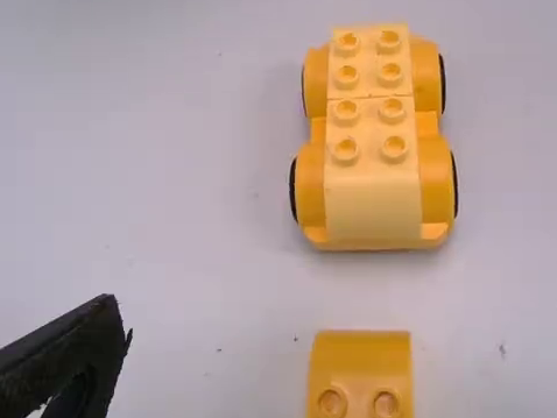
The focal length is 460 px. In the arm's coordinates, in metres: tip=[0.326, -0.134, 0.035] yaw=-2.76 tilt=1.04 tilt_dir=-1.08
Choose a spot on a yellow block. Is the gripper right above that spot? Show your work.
Yellow block: pixel (360, 382)
Where the gripper would land: (377, 357)
Gap right in the image ≈ -0.005 m
Gap up in the image ≈ -0.007 m
Image right, in the arm's axes = (cos(yaw), sin(yaw)) = (cos(-2.76), sin(-2.76)) = (-0.928, -0.372)
Image up, in the arm's axes = (-sin(yaw), cos(yaw)) = (0.372, -0.928)
Move = gap right × image right + gap up × image up = -0.005 × (-0.928, -0.372) + (-0.007) × (0.372, -0.928) = (0.002, 0.008) m
Target = tip + move = (0.326, -0.134) + (0.002, 0.008) = (0.328, -0.126) m
Distance to move = √(0.002² + 0.008²) = 0.008 m
Lined up (within 0.02 m)? 0.008 < 0.02, so yes
